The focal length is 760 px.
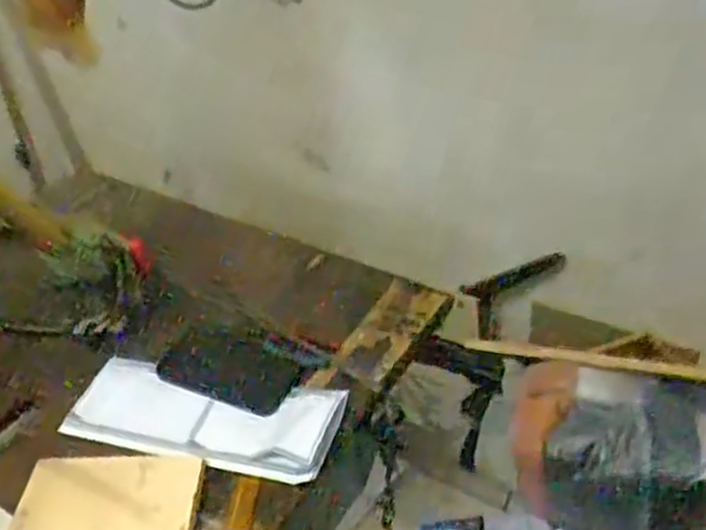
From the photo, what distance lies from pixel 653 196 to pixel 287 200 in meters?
0.729

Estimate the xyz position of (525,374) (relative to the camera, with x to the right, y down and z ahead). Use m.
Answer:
(0.278, 0.177, 1.225)

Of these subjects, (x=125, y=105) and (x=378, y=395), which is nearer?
(x=378, y=395)

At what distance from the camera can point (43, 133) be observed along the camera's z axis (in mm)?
1605

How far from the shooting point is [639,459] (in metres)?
1.074

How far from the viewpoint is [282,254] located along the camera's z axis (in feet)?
3.266

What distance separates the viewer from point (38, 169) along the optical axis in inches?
67.86

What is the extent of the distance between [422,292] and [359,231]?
73.8 cm

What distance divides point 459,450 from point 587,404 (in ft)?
0.956

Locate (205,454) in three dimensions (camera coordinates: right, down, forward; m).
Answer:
(-0.156, 0.200, 0.797)

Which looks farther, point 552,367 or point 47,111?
point 47,111

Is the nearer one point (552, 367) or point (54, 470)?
point (54, 470)

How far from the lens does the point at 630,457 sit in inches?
42.58

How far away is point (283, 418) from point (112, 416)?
19.1cm

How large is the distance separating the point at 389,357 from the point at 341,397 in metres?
0.096

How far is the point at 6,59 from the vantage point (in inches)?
56.53

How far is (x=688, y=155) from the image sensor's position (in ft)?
4.285

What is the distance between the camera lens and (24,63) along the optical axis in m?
1.437

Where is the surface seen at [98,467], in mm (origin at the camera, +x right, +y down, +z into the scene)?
(-265, 211, 782)

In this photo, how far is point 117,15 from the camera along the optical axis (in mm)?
1438

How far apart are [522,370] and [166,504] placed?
26.50 inches

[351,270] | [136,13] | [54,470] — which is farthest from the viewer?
[136,13]

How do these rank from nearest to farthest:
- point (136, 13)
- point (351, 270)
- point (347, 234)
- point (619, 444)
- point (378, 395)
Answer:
point (378, 395)
point (351, 270)
point (619, 444)
point (136, 13)
point (347, 234)
